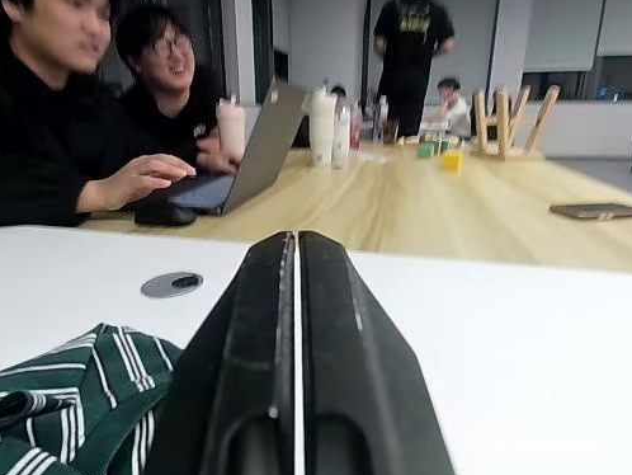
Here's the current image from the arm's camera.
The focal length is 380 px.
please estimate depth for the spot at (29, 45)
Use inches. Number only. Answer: 26.0
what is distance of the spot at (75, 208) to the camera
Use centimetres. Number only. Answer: 59.4
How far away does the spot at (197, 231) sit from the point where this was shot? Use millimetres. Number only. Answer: 598
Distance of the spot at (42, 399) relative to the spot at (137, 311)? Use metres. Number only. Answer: 0.142
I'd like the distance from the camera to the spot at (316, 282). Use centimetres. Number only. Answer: 7.2
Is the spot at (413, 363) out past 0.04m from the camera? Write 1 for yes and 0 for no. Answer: 1
